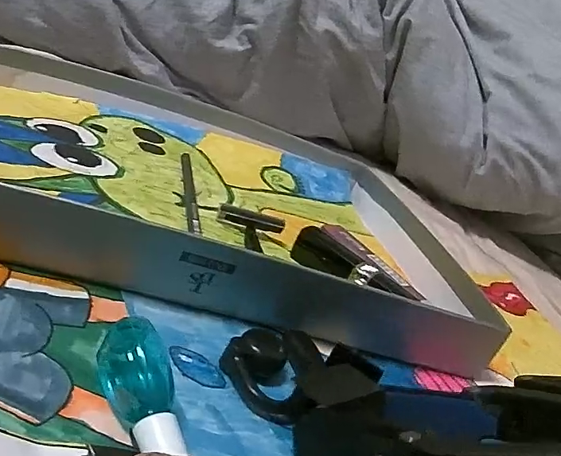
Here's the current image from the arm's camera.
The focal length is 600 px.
(1) how far away is point (294, 59) from the camera in this shot
Answer in a sentence.
Solution: The depth is 61.5 centimetres.
(2) Range to point (460, 425)? Answer in a sentence.
Solution: The camera is 20.1 centimetres from point (460, 425).
(3) how far away is point (25, 361) from the camera in this shot
Tell me briefly.
Solution: Roughly 18.7 centimetres from the viewpoint.
(4) Quick one: point (212, 282) nearer the lens than point (303, 153)?
Solution: yes
(5) For point (29, 149) and point (501, 235), whose distance to the camera is larger? Answer in a sentence.
Solution: The more distant is point (501, 235).
